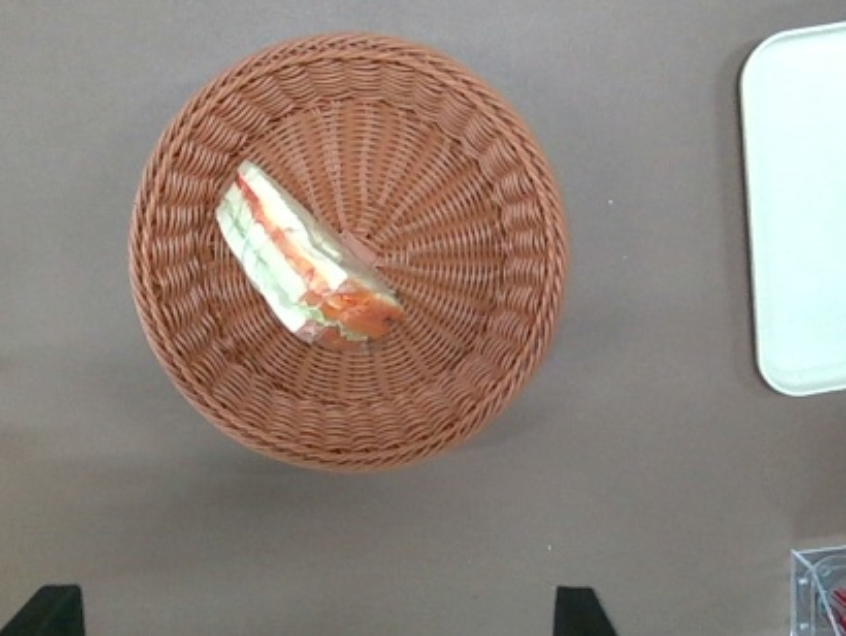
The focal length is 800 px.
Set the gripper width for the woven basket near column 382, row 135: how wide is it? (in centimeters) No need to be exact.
29 cm
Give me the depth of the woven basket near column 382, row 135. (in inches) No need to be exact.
Approximately 22 in.
